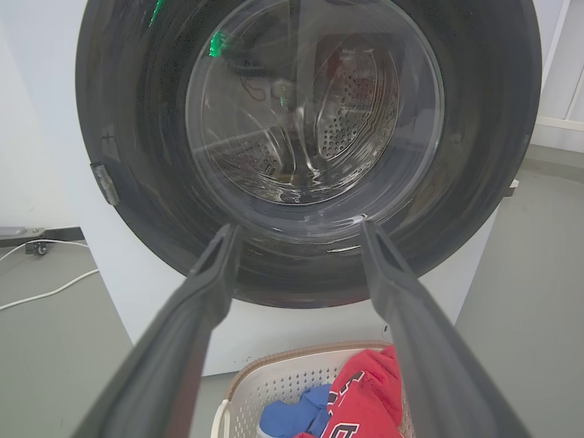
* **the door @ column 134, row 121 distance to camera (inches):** 13
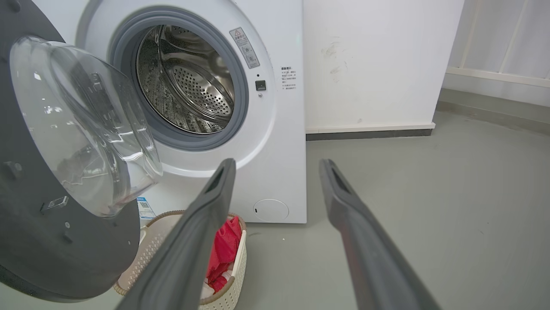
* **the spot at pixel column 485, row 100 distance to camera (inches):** 49
